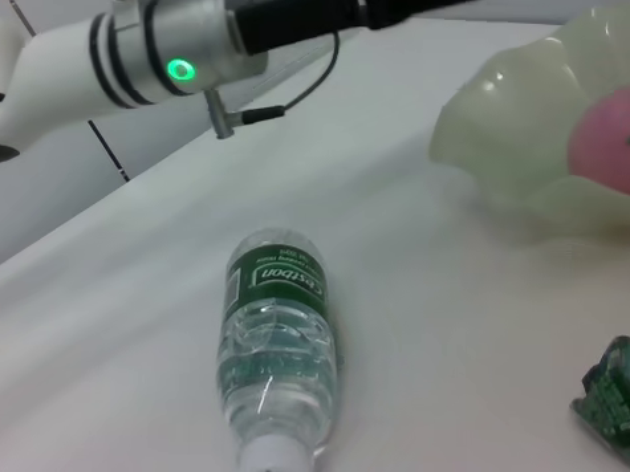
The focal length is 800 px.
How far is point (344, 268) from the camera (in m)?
0.512
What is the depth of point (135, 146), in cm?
90.1
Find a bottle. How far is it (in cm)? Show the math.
Pixel: (277, 346)
Edge pixels: (219, 350), (334, 350)
Apparent size = 334 - 219 = 115 px
Physical size ≈ 5.7 cm
Depth = focal length * physical size / apparent size = 800 * 5.7 / 115 = 39.7 cm
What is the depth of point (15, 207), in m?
0.854
